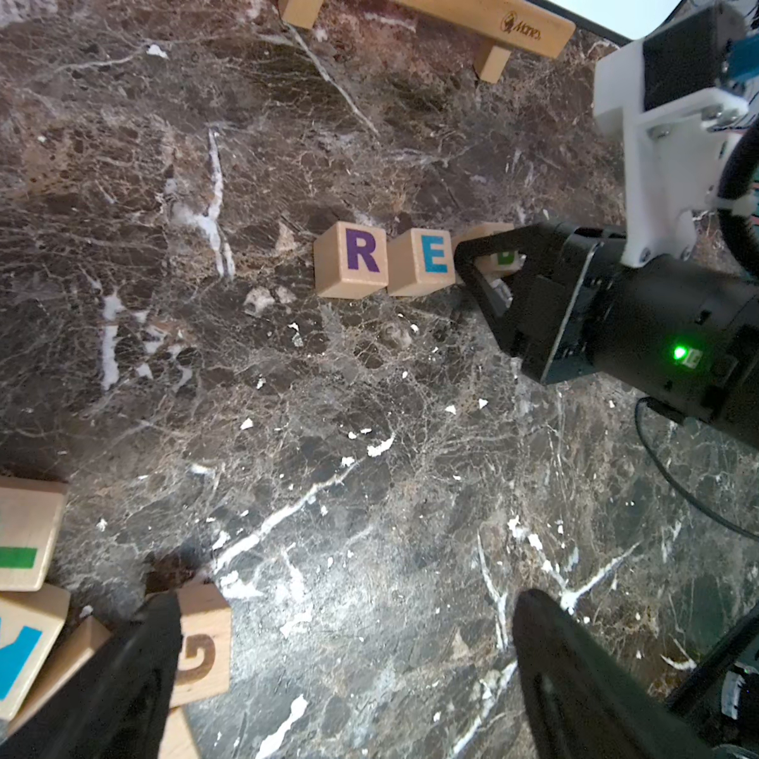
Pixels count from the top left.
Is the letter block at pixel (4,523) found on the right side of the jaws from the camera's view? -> nope
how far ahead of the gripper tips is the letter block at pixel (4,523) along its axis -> approx. 3.9 cm
